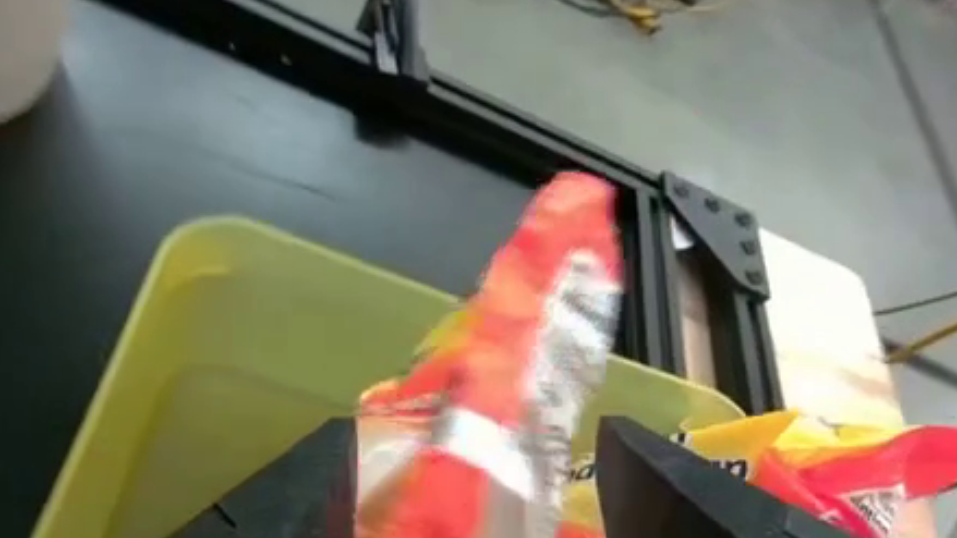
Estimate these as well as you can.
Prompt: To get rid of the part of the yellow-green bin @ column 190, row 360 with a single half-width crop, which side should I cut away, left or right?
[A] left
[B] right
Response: [A]

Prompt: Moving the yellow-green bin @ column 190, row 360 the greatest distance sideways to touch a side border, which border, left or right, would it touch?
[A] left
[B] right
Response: [B]

